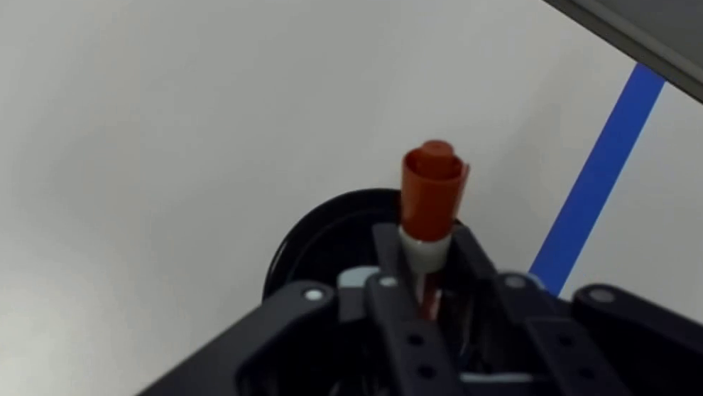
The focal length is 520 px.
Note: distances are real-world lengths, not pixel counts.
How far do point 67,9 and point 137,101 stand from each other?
71mm

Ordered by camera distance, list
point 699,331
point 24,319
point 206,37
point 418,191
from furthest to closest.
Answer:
point 206,37 → point 24,319 → point 418,191 → point 699,331

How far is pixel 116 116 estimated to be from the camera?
303mm

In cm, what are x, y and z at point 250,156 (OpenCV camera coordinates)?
(-6.1, -2.5, 31.2)

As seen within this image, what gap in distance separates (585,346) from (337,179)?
0.229 meters

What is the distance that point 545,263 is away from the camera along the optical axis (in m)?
0.333

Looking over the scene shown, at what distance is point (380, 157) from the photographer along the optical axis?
0.325 metres

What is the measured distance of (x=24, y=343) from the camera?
275 mm

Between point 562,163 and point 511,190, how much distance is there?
39 millimetres

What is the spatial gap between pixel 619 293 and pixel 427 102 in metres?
0.228

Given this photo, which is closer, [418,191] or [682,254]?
[418,191]

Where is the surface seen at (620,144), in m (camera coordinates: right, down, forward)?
(0.176, -0.035, 0.353)

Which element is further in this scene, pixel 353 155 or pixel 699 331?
pixel 353 155

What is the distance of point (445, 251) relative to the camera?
15.8 centimetres

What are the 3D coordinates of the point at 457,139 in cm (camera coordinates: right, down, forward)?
(6.7, -3.7, 33.6)

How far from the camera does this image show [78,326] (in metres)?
0.281

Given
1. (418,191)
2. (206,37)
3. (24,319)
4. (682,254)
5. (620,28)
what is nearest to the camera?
(418,191)

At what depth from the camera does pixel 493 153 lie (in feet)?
1.109

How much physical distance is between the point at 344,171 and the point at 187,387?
0.778 feet

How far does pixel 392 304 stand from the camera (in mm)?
117

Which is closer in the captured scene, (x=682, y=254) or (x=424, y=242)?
(x=424, y=242)

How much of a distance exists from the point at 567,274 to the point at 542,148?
0.268 ft

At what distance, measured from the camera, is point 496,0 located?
0.356m
